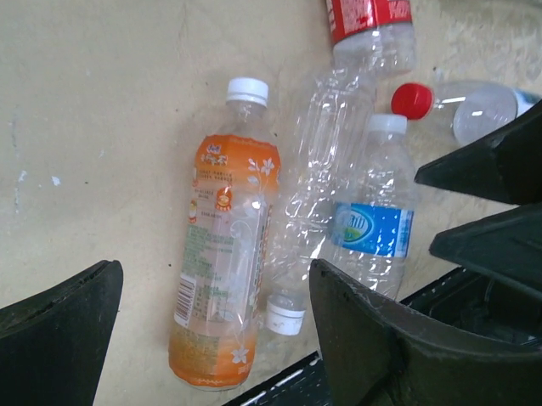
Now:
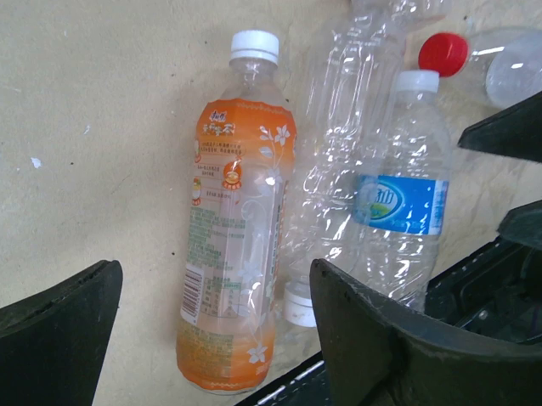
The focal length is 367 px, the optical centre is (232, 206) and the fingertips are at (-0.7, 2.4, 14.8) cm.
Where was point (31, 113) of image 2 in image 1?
[54, 138]
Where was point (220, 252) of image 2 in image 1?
[210, 264]
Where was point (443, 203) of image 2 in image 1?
[407, 230]
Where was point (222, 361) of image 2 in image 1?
[208, 360]
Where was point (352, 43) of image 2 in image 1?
[330, 91]
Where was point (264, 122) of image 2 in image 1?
[252, 155]
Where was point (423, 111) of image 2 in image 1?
[393, 149]
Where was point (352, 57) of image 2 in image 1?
[329, 103]
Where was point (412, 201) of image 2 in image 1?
[381, 227]
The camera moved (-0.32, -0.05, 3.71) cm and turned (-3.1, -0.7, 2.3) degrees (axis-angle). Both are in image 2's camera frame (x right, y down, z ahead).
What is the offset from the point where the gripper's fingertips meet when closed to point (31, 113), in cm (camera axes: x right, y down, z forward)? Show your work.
Match in image 1: (54, 138)
Lens distortion: small
With the camera's turn undone = (54, 138) rotated by (3.1, 0.7, -2.3) degrees = (55, 125)
Disparity in x = 55 - 31 = 24 px
Pixels from centre = 55 - 232 = -177 px
Depth = (focal length * move right - pixels from centre * move ahead) / disparity = (367 * (-0.32) - (-177) * 3.71) / 24 = (-117.44 - (-656.67)) / 24 = 539.23 / 24 = 22.5 cm
Right of the camera: about -12.5 cm
Down from the camera: about -5.8 cm
Offset = (right, down, depth) - fingertips = (-12.5, -5.8, 22.5) - (-0.7, 2.4, 14.8) = (-11.8, -8.2, 7.7) cm
Between the fingers? no
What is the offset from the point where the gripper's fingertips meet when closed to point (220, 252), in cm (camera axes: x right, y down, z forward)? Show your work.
Match in image 1: (210, 264)
Lens distortion: small
With the camera's turn undone = (210, 264) rotated by (3.1, 0.7, -2.3) degrees = (217, 245)
Disparity in y = 245 - 252 = -7 px, too small to triangulate
Depth by eye: about 21.2 cm
Right of the camera = (x - centre x) * depth / focal length = (220 - 232) * 21.2 / 367 = -0.7 cm
Down from the camera = (y - centre y) * depth / focal length = (252 - 206) * 21.2 / 367 = 2.7 cm
Offset = (right, down, depth) - fingertips = (-0.7, 2.7, 21.2) - (-0.7, 2.4, 14.8) = (0.0, 0.3, 6.4) cm
Between the fingers? no
